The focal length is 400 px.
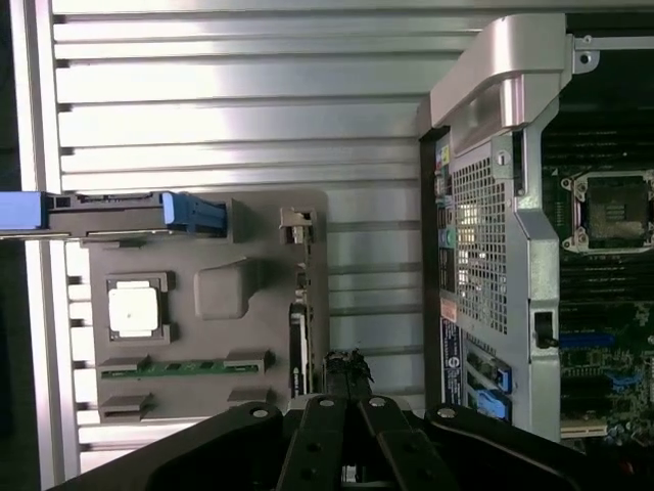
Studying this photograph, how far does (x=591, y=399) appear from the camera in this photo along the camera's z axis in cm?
37.1

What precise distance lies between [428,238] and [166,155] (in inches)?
10.02

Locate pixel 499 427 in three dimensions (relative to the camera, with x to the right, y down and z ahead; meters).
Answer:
(0.043, 0.044, 0.098)

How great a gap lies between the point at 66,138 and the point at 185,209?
0.772ft

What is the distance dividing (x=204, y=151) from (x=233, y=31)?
115mm

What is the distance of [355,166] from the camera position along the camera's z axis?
0.378 metres

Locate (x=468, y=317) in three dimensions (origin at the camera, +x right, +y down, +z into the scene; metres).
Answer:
(0.107, 0.051, 0.303)

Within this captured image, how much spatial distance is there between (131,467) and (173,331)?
1.019 ft

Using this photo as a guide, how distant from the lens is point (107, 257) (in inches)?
14.42

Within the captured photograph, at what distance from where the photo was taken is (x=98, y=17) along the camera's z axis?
369 millimetres

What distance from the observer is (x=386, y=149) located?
37.8 centimetres

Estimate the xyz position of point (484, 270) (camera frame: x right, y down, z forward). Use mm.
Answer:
(107, 14, 271)

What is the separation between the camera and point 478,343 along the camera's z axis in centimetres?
29.4

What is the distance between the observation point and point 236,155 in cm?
37.5

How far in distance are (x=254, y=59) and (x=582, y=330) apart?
0.394 meters

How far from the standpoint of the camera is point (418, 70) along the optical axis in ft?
1.231

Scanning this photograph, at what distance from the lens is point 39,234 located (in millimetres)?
219

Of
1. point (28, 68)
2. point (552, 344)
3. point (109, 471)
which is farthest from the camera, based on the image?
point (28, 68)

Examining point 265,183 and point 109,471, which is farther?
point 265,183

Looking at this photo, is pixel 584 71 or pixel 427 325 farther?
pixel 427 325

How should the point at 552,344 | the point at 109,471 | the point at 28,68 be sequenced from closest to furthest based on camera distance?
1. the point at 109,471
2. the point at 552,344
3. the point at 28,68

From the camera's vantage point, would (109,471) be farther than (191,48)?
No

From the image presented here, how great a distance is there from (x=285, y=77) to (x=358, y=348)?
0.865ft
